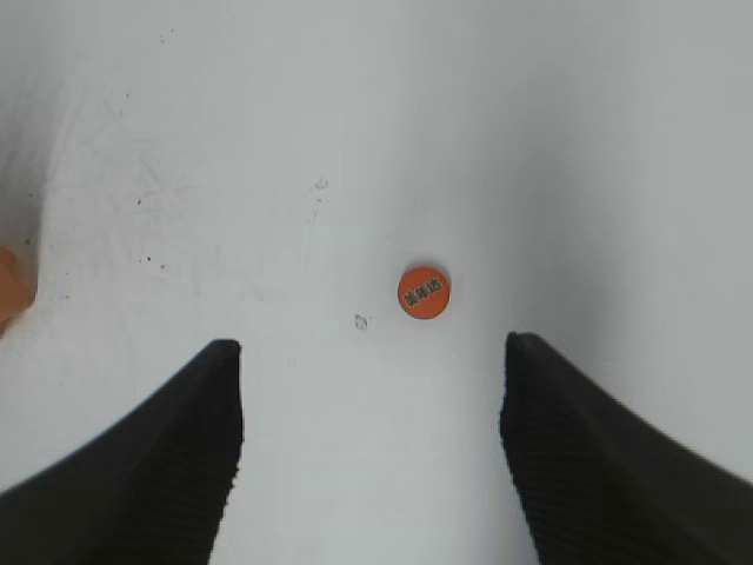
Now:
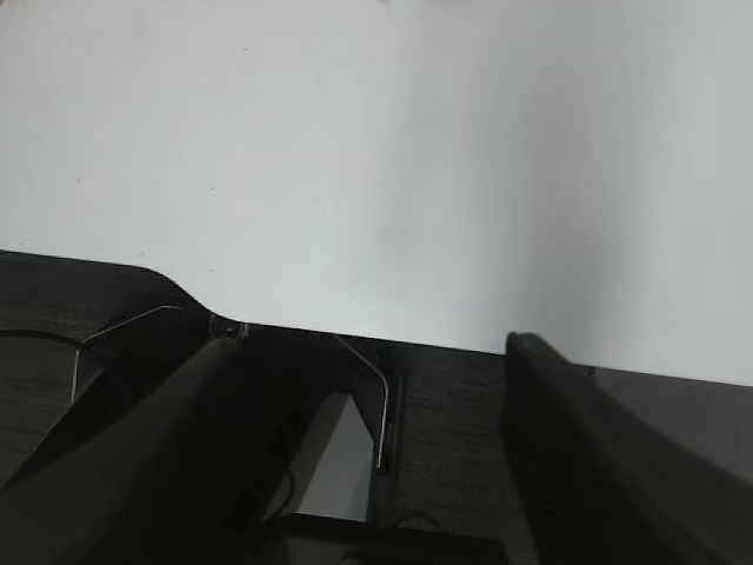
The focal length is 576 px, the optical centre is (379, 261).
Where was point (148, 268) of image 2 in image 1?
out of view
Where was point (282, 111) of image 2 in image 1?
[272, 435]
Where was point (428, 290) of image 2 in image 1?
out of view
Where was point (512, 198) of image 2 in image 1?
[502, 515]
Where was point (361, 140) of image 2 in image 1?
[349, 461]
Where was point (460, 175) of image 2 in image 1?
[449, 493]
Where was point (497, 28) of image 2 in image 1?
[469, 350]
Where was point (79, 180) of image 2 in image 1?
hidden
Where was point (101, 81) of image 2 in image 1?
[99, 414]
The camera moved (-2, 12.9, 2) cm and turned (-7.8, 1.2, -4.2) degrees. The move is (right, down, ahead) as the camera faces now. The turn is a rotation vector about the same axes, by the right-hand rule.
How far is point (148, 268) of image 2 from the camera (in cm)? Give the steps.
In image 1: out of view, so can't triangulate
Depth by eye ≈ 32.7 cm
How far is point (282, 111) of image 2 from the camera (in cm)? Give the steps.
In image 1: (272, 435)
Lens distortion: small
Without the rotation = (272, 435) rotated by (7.8, -1.2, 4.2) degrees = (254, 345)
Disparity in y = 345 - 111 = 234 px
Pixels from centre = 345 - 261 = 84 px
Depth = (focal length × move down - pixels from centre × move ahead) / disparity = (576 × 12.9 - 84 × 2) / 234 = (7430.4 - 168) / 234 = 7262.4 / 234 = 31.0 cm
